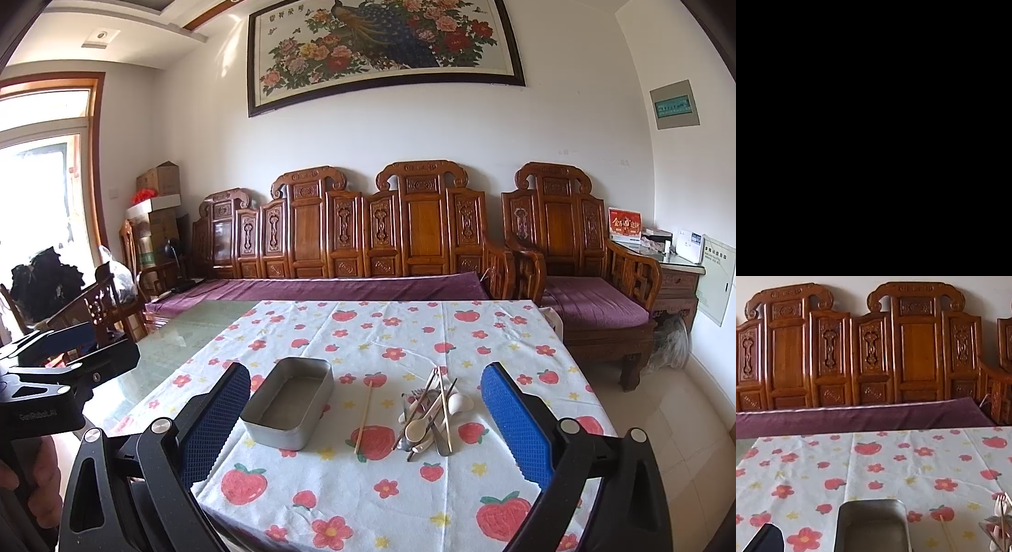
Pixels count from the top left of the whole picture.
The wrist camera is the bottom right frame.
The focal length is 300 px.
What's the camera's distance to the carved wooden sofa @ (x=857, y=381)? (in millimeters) 1591 millimeters
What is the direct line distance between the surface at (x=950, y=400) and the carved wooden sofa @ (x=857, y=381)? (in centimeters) 49.8 centimeters
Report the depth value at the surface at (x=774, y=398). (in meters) 1.626 meters
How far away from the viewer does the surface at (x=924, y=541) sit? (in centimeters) 50.6 centimeters
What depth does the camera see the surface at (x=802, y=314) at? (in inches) 61.4 inches
